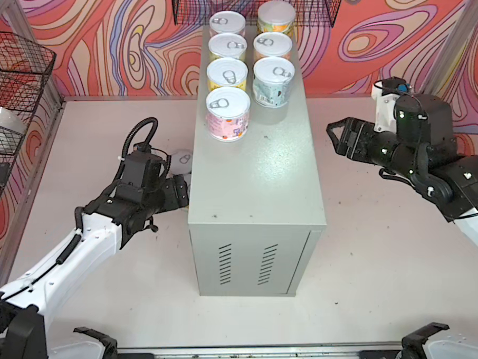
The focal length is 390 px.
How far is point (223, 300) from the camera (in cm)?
84.3
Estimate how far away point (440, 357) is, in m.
0.619
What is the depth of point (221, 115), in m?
0.640
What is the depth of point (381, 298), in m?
0.849
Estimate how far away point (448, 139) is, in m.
0.521
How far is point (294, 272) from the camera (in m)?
0.736
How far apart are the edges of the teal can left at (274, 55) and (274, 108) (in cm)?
10.2
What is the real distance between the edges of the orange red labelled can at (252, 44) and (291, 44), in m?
0.076
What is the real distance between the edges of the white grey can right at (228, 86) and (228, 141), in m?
0.096
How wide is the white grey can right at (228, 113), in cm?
7.3
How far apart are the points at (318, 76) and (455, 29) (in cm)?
39.5
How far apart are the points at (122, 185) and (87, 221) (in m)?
0.104
